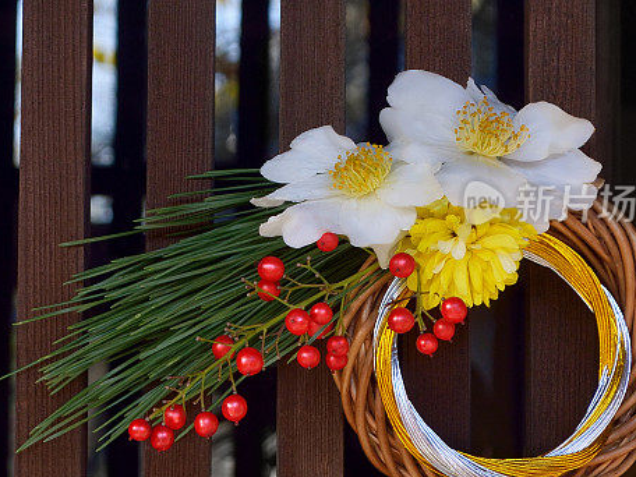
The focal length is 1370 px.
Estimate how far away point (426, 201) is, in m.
0.567
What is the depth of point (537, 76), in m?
0.630
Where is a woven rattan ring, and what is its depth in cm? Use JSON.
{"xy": [628, 423], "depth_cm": 59.4}
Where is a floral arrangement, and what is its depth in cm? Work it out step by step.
Pixel: (314, 258)
Opposite edges: (25, 442), (586, 120)
Span in the image = sqrt((586 - 25)^2 + (442 - 120)^2) = 647 px
True span ≈ 27.9 cm
Distance = focal length * true span / span in the image = 1370 * 27.9 / 647 = 59.1 cm
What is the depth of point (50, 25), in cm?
63.9
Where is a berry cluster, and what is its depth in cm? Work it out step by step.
Pixel: (255, 356)
Opposite edges: (152, 445), (336, 244)
Span in the image = sqrt((336 - 152)^2 + (445 - 244)^2) = 273 px
True span ≈ 11.6 cm
Distance = focal length * true span / span in the image = 1370 * 11.6 / 273 = 58.2 cm
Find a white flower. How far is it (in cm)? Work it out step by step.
Pixel: (493, 145)
Opposite edges: (389, 103), (596, 190)
Span in the image = sqrt((596 - 389)^2 + (190 - 103)^2) = 225 px
True span ≈ 9.5 cm
Distance = focal length * true span / span in the image = 1370 * 9.5 / 225 = 57.8 cm
